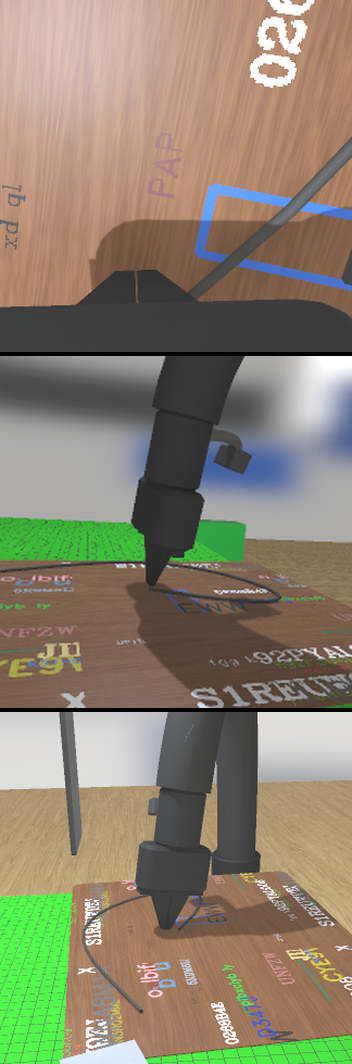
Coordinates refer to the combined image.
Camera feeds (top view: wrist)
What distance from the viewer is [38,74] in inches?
5.36

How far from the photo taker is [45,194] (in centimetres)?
14.8

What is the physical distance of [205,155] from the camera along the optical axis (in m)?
0.14

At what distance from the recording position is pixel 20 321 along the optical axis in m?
0.08

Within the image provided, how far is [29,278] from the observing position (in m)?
0.16

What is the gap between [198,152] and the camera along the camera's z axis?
14.0 cm

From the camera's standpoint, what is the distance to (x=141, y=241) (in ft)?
0.49

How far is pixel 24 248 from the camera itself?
0.15 meters

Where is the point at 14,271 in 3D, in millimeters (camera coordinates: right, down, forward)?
(-59, 35, 157)

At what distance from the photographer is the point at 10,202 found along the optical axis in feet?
0.49
